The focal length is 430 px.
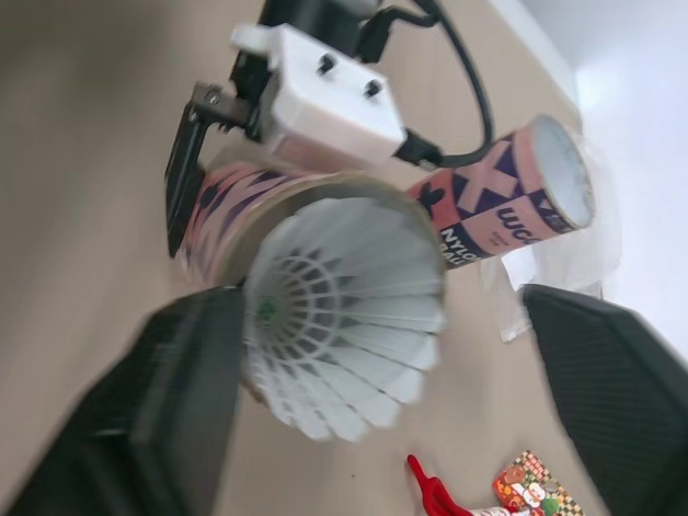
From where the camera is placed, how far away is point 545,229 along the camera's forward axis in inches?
8.95

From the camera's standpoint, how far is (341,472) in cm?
25.8

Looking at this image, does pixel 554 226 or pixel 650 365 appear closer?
pixel 650 365

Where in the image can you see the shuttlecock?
(344, 314)

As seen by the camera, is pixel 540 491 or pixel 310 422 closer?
pixel 310 422

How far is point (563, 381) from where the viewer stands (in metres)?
0.086

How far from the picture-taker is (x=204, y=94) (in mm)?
182

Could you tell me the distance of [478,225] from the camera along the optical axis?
0.801ft

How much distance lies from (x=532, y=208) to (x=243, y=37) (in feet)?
0.531

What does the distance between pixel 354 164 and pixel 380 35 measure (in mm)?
107

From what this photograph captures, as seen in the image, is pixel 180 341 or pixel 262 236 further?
pixel 262 236

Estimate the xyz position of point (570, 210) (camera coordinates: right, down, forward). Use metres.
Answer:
(0.117, -0.024, 0.220)

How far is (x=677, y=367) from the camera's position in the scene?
0.203ft

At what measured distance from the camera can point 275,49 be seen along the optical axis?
15.8 cm

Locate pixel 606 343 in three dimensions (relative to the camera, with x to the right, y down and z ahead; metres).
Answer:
(0.044, 0.014, 0.071)

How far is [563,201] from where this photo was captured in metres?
0.221

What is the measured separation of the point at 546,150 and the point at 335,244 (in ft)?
0.510

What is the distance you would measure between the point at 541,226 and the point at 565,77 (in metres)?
0.683
